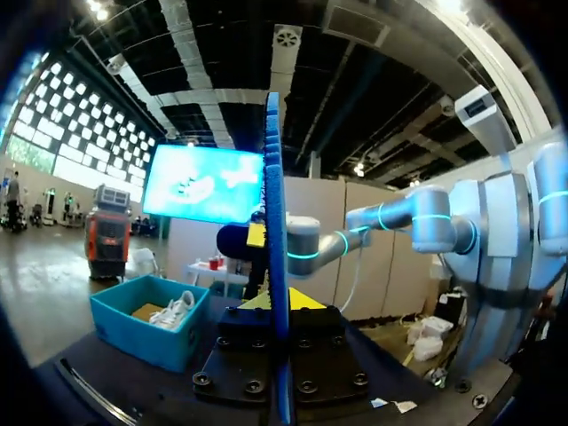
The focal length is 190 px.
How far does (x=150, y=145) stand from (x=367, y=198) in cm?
831.2

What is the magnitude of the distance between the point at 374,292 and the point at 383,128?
506.4 cm

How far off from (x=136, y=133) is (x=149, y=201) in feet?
22.210

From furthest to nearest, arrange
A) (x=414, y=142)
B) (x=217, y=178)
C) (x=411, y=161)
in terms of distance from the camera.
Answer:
(x=411, y=161) > (x=414, y=142) > (x=217, y=178)

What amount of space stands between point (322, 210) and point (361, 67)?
12.429ft

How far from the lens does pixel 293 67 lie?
3377 mm

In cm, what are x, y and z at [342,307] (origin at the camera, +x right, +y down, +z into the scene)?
(76.6, 115.4, 212.4)

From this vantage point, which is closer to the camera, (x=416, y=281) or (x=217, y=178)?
(x=217, y=178)

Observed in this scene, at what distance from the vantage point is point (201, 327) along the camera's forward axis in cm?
52.6

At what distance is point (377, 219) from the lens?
527 millimetres

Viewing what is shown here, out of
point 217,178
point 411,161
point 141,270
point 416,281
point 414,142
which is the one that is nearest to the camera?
point 217,178

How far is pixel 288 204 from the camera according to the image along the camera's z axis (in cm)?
229.7

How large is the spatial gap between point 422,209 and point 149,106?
7.071 metres

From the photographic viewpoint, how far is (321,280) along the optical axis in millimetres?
2164

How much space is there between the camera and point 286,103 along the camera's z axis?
4.774 m

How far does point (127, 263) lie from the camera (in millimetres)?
2452

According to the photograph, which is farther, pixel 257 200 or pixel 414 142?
pixel 414 142

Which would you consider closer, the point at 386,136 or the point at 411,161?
the point at 386,136

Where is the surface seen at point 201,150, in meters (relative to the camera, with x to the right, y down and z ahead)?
(-0.715, -0.589, 1.470)

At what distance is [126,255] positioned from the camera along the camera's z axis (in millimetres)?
2294

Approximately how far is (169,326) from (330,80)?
17.279 ft

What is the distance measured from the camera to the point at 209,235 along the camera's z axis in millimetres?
2353

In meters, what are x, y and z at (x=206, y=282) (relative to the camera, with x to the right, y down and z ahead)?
(-0.939, 0.808, 2.093)
